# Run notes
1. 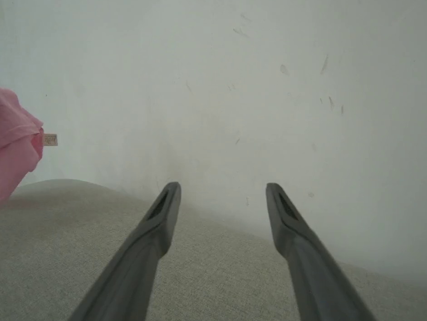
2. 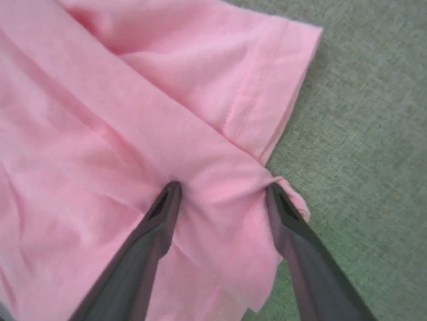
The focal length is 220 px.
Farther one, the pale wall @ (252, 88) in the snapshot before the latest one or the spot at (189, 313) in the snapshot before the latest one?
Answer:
The pale wall @ (252, 88) in the snapshot before the latest one.
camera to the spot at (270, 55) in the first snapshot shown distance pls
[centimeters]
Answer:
Approx. 37.1 centimetres.
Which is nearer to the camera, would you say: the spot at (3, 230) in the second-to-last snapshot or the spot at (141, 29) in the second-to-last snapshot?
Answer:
The spot at (3, 230) in the second-to-last snapshot.
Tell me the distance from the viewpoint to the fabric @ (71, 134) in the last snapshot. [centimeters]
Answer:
Approx. 9.6 centimetres.
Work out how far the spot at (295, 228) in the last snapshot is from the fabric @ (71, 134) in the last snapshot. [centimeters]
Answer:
Approx. 9.7 centimetres.
